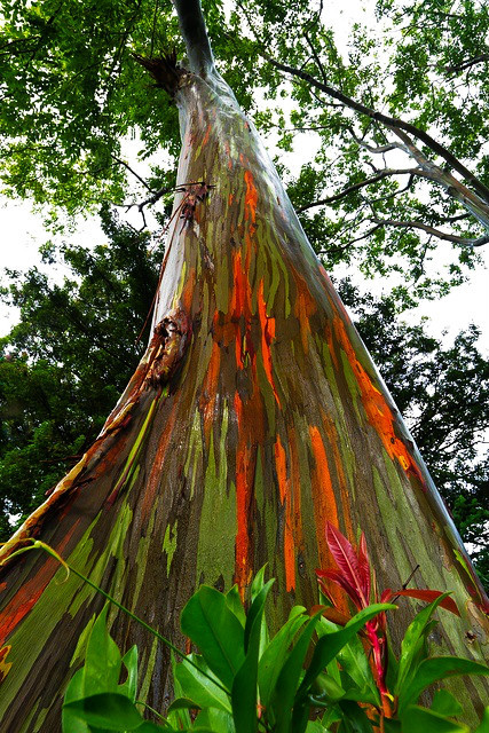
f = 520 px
> Roughly how far is the broad green leaf at (415, 643) from the knot on trunk at (167, 348) in the actual scene? Give it in centimetres. Roughly is fine. Return JSON.
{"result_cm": 99}
> Quick one: is the red leaf plant at (364, 596) under 33 cm wide? Return JSON.
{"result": true}
> Longest visible extent of the red leaf plant at (364, 596)? Give it in centimetres. Roughly is fine. Return JSON.
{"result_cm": 26}
> Give me the depth of the knot on trunk at (167, 348). Give it in centimetres. Roughly is fine. Return JSON.
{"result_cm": 141}
